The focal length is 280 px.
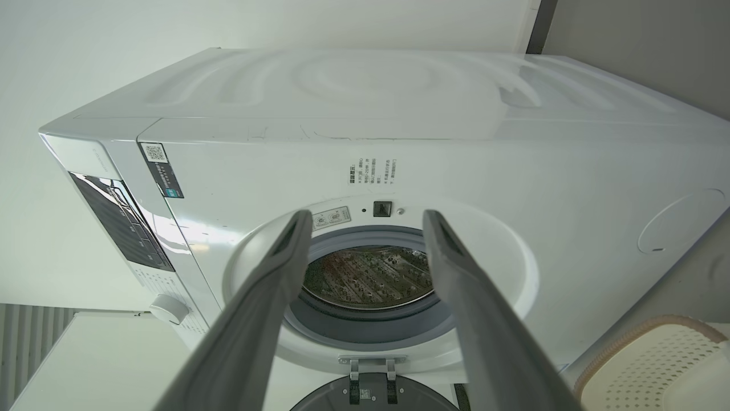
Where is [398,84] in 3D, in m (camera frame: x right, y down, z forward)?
(0.054, -0.174, 0.418)

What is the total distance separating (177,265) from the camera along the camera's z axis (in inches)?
14.60

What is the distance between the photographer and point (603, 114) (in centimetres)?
33.3

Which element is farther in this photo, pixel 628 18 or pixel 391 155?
pixel 628 18

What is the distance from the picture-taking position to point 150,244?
350 mm

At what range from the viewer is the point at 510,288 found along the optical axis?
44.4cm

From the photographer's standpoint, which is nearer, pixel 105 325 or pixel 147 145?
pixel 147 145

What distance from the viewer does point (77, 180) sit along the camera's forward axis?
300mm

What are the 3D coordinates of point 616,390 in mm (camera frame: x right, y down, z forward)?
(406, 302, 421)

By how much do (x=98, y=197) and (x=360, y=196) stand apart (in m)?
0.30

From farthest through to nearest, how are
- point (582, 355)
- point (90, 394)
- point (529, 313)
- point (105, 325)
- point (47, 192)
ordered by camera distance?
point (105, 325) → point (90, 394) → point (47, 192) → point (582, 355) → point (529, 313)

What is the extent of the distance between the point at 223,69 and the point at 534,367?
1.785 ft

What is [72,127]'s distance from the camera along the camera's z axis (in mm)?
272

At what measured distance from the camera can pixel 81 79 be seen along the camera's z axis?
0.74 m

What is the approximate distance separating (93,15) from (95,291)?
1.17m

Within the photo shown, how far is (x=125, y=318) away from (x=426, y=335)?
1.50m

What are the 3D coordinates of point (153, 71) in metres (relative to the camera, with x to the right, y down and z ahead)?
(-0.558, -0.347, 0.734)

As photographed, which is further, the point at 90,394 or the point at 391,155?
the point at 90,394

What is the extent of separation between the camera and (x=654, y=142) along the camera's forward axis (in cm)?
27.6

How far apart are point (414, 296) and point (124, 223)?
534 mm

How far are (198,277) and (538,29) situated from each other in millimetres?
942

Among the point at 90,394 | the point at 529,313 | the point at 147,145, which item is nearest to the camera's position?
the point at 147,145

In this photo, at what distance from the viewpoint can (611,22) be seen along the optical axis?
0.53 metres
